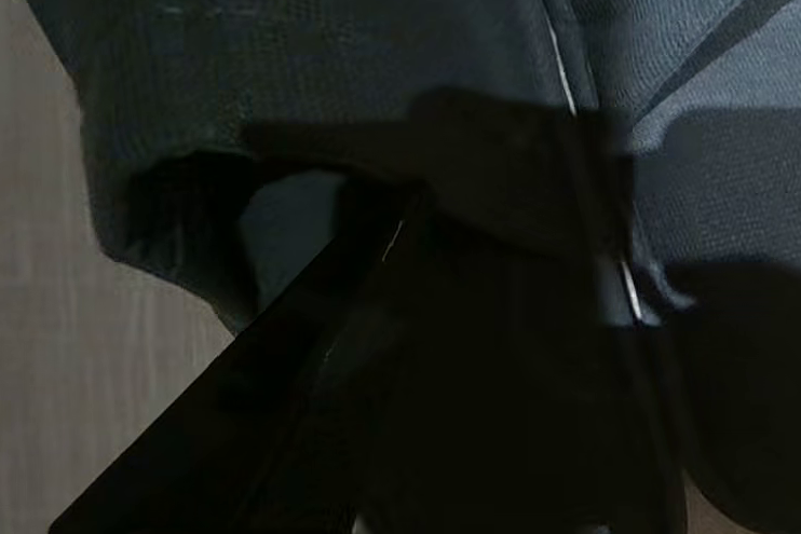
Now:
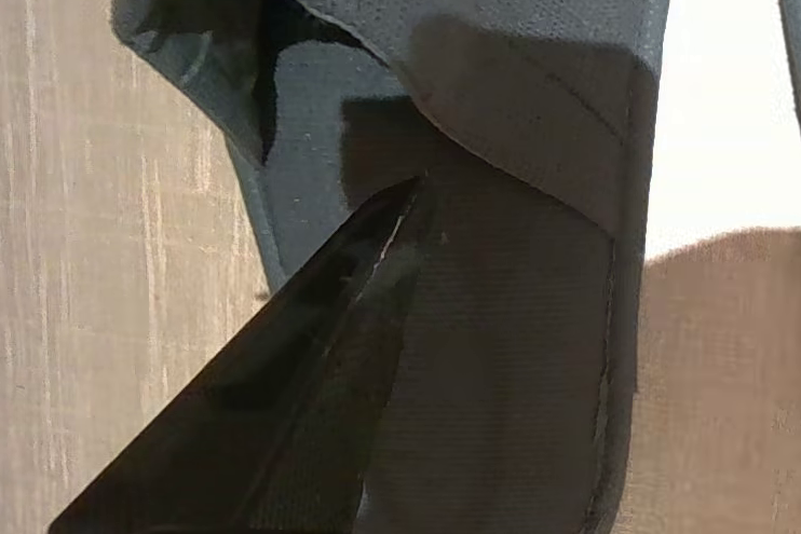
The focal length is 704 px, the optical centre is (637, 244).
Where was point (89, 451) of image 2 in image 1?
out of view
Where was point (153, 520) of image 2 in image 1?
on the gripper
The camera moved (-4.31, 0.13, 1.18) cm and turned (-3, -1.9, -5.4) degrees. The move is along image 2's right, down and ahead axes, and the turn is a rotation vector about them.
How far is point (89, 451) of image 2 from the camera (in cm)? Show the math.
In image 1: out of view, so can't triangulate
Depth by eye ~ 16.7 cm
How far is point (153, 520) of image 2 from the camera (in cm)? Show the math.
In image 1: it moves with the camera, so can't triangulate
Depth by eye ~ 6.2 cm
